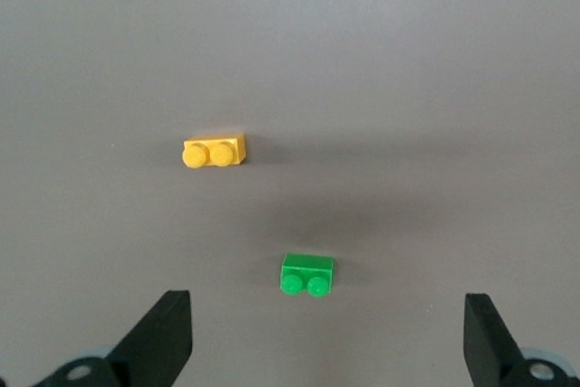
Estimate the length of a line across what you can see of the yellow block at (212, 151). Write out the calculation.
Actual span ≈ 6.9 cm
Edges: (182, 153), (244, 149)
Apparent span = √((244 − 182)² + (153 − 149)²) = 62 px
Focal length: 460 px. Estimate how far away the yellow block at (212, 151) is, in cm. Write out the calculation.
Depth = focal length × actual span ÷ apparent span = 460 × 6.9 ÷ 62 = 51.2 cm
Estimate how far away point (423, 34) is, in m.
0.559
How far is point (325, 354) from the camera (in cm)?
63.6
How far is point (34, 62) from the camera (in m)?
0.553
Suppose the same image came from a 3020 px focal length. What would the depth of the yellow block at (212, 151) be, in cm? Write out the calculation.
Depth = focal length × actual span ÷ apparent span = 3020 × 6.9 ÷ 62 = 336.1 cm
